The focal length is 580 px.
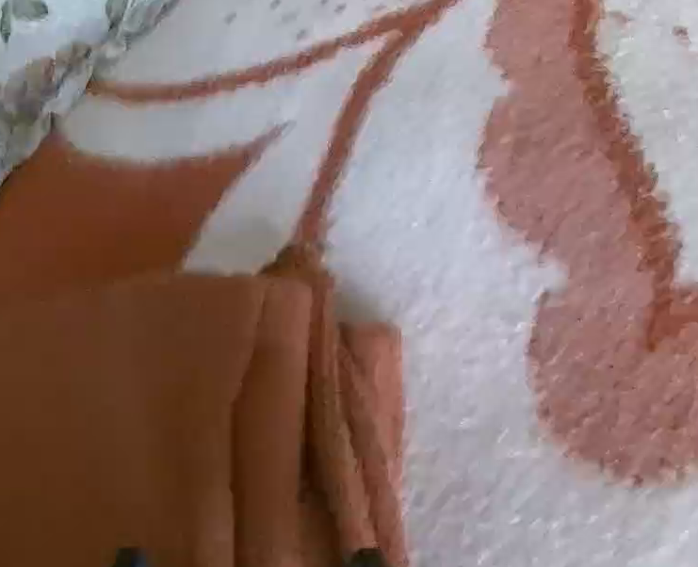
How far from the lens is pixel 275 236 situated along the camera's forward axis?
24.7cm

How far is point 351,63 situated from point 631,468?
213 mm

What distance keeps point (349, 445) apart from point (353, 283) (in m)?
0.076

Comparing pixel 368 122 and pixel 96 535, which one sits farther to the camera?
pixel 368 122

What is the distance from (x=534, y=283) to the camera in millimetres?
187

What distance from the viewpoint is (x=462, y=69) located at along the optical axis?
23.6 centimetres

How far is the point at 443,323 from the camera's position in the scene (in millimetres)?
194

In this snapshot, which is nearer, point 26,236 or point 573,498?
point 573,498

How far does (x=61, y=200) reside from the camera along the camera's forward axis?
33.4 centimetres

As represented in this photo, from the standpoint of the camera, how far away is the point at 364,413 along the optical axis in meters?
0.163

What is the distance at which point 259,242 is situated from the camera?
0.249 meters

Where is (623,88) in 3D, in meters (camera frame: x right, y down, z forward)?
(0.108, -0.080, 0.199)

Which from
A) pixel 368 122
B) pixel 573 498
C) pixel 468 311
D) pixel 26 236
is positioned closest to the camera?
pixel 573 498

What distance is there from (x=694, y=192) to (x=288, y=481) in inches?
6.48

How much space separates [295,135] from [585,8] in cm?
14.8

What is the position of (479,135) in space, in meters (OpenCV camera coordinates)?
(0.052, -0.059, 0.219)

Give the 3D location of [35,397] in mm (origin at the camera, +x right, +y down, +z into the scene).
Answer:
(-124, 42, 202)

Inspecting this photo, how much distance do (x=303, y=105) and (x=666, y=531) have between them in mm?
231

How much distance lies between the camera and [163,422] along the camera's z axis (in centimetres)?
16.9

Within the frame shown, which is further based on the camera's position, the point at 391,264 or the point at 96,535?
the point at 391,264

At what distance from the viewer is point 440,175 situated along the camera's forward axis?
0.722 ft

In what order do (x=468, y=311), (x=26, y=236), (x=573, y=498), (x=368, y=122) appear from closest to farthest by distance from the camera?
(x=573, y=498)
(x=468, y=311)
(x=368, y=122)
(x=26, y=236)

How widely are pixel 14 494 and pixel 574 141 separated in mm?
248
